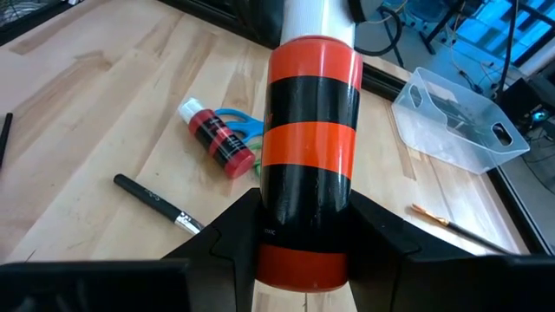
Prompt: What would you say the width of the bottle at pixel <224, 146> is?
Response: Roughly 1.2 inches

Prompt: What's the biggest dimension of the bottle at pixel <224, 146>?
Response: Roughly 4.0 inches

